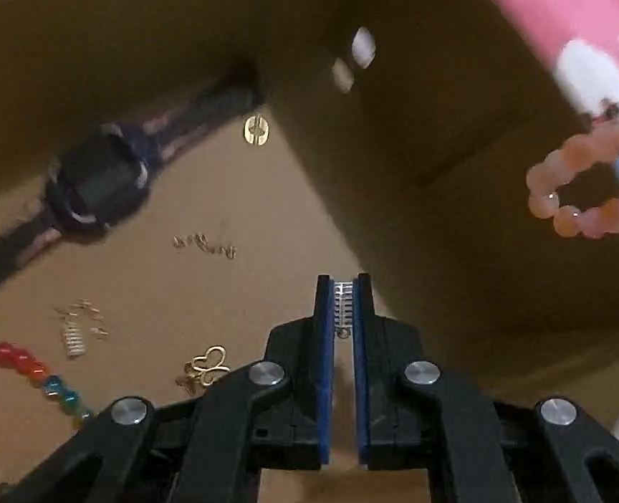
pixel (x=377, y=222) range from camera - 23.0 cm
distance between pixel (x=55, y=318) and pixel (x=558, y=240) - 22.6 cm
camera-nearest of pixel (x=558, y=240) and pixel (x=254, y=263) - Pixel (x=558, y=240)
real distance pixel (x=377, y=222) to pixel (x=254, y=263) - 6.9 cm
